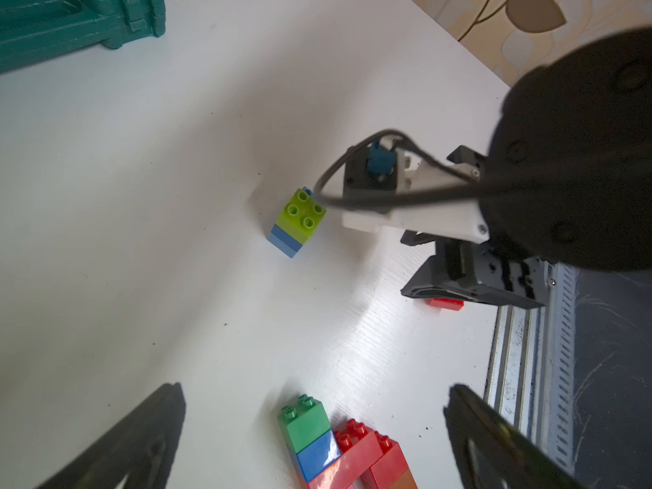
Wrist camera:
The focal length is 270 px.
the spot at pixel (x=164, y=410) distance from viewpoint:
3.2 inches
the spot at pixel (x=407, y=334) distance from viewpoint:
11.7 inches
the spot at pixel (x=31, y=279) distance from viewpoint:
7.6 inches
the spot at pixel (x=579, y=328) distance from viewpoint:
15.8 inches
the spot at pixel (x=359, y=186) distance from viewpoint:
6.8 inches
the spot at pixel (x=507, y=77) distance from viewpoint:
24.6 inches
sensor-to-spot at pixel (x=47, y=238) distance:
8.0 inches
